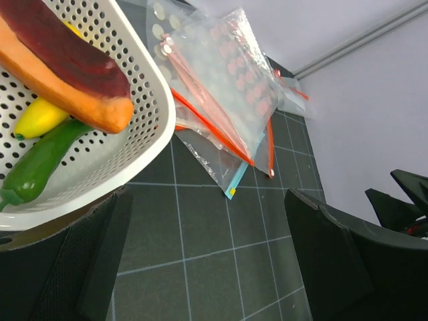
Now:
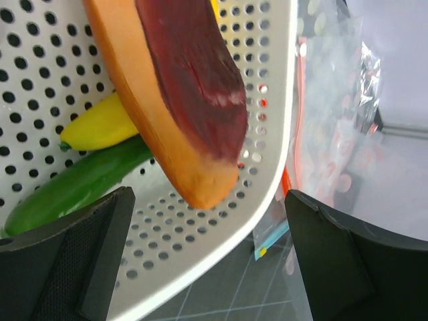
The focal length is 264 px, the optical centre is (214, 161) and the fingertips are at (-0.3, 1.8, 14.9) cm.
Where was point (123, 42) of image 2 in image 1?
[20, 58]
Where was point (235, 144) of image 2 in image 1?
[121, 88]
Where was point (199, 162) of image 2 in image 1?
[100, 102]
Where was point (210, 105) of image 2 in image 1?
[93, 74]
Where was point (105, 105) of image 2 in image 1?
[33, 104]
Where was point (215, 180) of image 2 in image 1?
[115, 107]
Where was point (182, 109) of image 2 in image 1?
[75, 80]
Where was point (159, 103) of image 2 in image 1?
[58, 80]
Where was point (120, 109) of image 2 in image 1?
[42, 102]
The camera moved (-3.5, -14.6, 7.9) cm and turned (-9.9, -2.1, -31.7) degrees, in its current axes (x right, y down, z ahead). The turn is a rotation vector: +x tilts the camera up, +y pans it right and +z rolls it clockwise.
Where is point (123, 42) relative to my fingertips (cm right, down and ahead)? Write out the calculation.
Match in image 1: (20, 58)
Lens distortion: small
Corrected for the turn = (20, 58) rotated by (9.9, 2.1, 31.7) degrees = (115, -91)
Parallax in y = -91 − 42 = -133 px
Pixels from centre = -91 − 161 = -252 px
Depth = (focal length × move down − pixels from centre × move ahead) / parallax = (264 × (-14.6) − (-252) × 7.9) / (-133) = (-3854.4 − (-1990.8)) / (-133) = -1863.6 / (-133) = 14.0 cm
Right of the camera = (x − centre x) × depth / focal length = (123 − 214) × 14.0 / 264 = -4.8 cm
Down from the camera = (y − centre y) × depth / focal length = (42 − 161) × 14.0 / 264 = -6.3 cm
From the fingertips = (right, down, depth) − fingertips = (-4.8, -6.3, 14.0) − (-0.3, 1.8, 14.9) = (-4.5, -8.1, -0.9) cm
Between the fingers? no
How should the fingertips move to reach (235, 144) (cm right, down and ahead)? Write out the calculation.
Match in image 1: (121, 88)
Lens distortion: small
Corrected for the turn = (121, 88) rotated by (9.9, 2.1, 31.7) degrees = (193, 0)
Parallax in y = 0 − 144 = -144 px
Pixels from centre = 0 − 161 = -161 px
Depth = (focal length × move down − pixels from centre × move ahead) / parallax = (264 × (-14.6) − (-161) × 7.9) / (-144) = (-3854.4 − (-1271.9)) / (-144) = -2582.5 / (-144) = 17.9 cm
Right of the camera = (x − centre x) × depth / focal length = (235 − 214) × 17.9 / 264 = 1.4 cm
Down from the camera = (y − centre y) × depth / focal length = (144 − 161) × 17.9 / 264 = -1.2 cm
From the fingertips = (right, down, depth) − fingertips = (1.4, -1.2, 17.9) − (-0.3, 1.8, 14.9) = (1.7, -3.0, 3.0) cm
Between the fingers? no
